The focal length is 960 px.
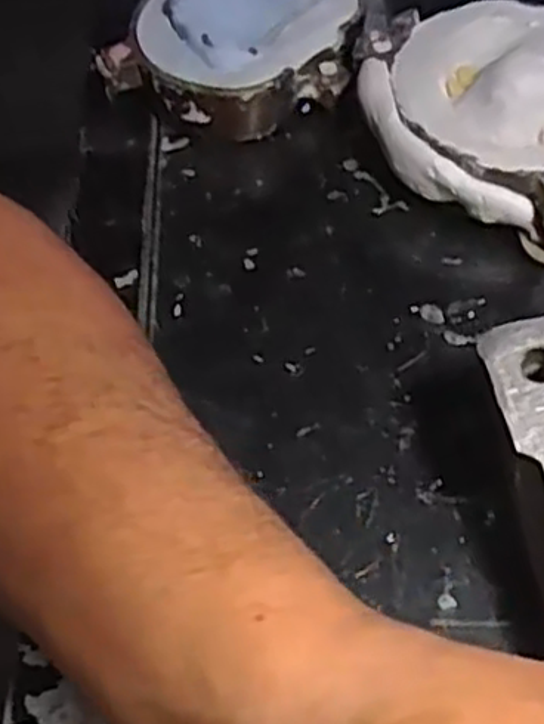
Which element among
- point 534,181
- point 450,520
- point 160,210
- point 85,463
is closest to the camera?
point 85,463

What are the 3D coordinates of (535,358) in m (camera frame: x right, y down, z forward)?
(0.072, -0.001, 0.260)

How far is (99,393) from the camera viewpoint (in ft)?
0.74

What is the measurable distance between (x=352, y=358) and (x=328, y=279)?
39 mm

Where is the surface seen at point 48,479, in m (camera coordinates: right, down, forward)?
(-0.050, 0.026, 0.214)

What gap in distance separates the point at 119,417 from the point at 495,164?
0.609ft

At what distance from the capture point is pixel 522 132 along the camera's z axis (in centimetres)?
35.1

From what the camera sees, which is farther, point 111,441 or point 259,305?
point 259,305

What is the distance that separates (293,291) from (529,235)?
8.8cm

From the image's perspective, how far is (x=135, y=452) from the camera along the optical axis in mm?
210

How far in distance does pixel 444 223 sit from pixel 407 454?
0.10m

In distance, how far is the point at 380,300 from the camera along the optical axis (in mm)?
338

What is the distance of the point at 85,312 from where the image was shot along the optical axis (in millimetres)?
258

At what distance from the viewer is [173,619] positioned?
18.4 cm

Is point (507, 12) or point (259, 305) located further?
point (507, 12)

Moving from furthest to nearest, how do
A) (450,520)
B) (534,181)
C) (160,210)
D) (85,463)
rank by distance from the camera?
(160,210) > (534,181) > (450,520) > (85,463)

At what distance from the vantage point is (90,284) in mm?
273

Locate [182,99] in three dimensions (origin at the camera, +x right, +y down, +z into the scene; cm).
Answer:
(-3.6, -10.5, 38.4)

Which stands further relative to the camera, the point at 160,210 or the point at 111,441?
the point at 160,210

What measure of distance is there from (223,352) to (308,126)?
12.9 cm

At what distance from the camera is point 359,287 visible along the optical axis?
345 millimetres

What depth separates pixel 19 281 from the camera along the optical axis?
0.26 meters

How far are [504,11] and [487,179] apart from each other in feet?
0.29
